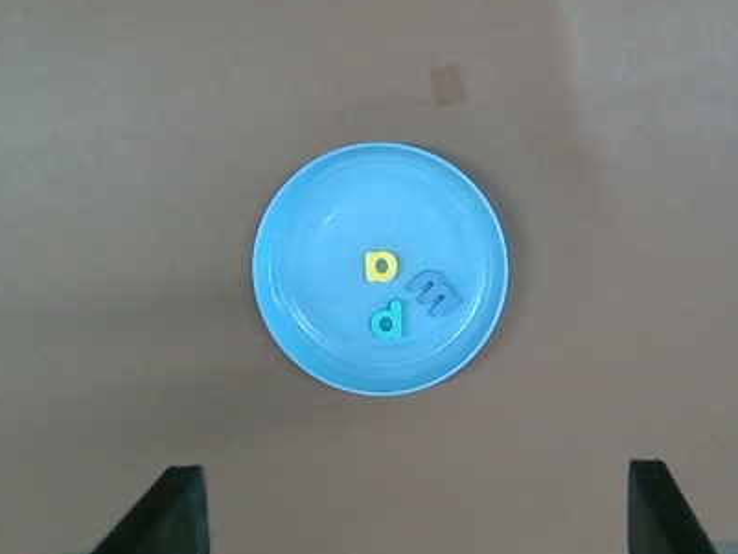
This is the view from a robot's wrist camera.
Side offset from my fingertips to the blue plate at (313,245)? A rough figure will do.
left: 11 cm
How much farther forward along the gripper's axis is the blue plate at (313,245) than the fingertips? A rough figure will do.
approx. 41 cm
